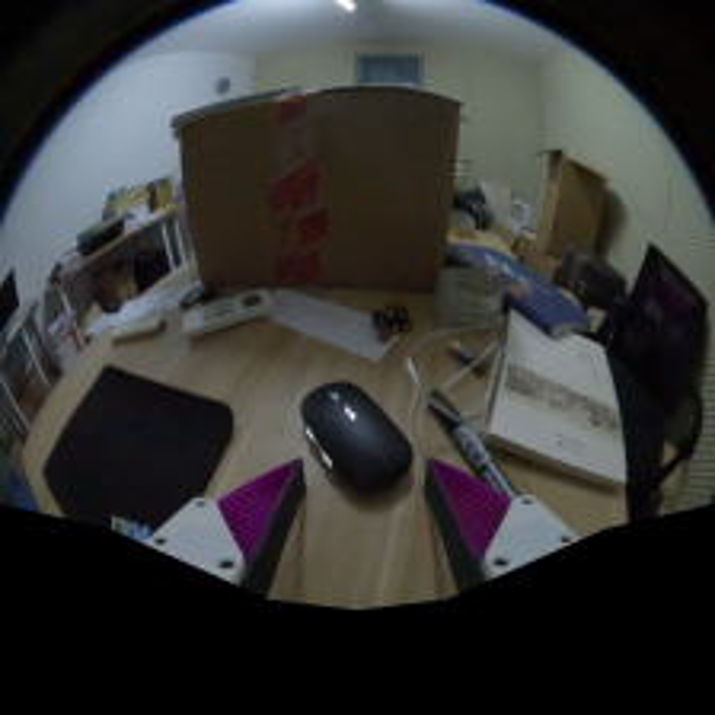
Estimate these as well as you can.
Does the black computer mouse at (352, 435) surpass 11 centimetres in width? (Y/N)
N

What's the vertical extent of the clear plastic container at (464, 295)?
5.2 centimetres

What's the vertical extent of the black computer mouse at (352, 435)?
3.4 centimetres

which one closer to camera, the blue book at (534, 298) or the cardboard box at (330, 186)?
the cardboard box

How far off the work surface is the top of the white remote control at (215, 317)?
1.9 centimetres

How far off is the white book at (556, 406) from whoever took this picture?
21.7 centimetres

